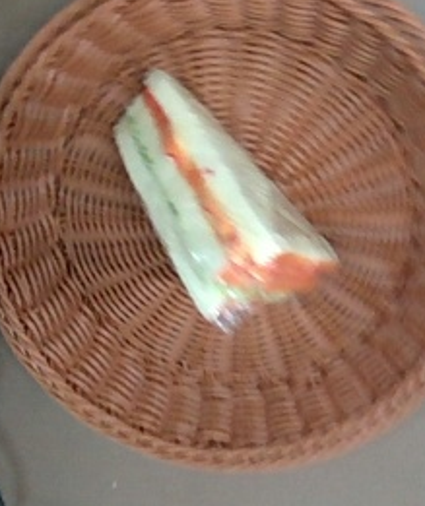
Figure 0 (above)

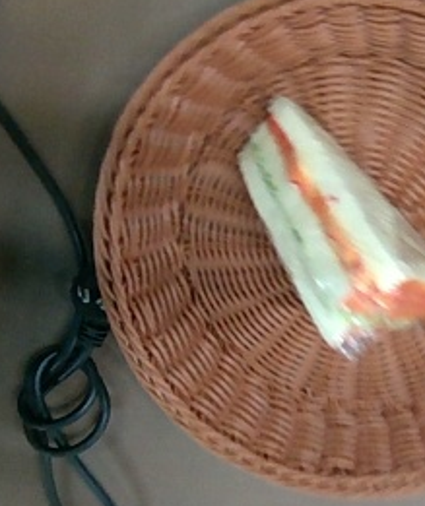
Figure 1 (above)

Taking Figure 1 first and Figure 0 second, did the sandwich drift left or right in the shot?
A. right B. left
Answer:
B
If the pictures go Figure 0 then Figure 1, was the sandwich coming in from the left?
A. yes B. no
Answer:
A
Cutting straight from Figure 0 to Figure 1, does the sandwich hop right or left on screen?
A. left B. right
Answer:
B
